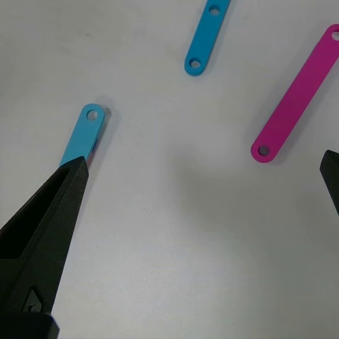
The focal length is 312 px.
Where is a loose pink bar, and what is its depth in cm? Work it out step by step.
Position in the image: (298, 96)
Opposite edges: (289, 87), (311, 100)
Size in the image = √((311 − 289)² + (100 − 87)²) = 26 px
Physical size ≈ 1.9 cm
Depth = focal length × physical size / size in the image = 312 × 1.9 / 26 = 22.8 cm
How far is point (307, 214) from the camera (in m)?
0.244
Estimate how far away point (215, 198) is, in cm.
25.1
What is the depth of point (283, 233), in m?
0.244
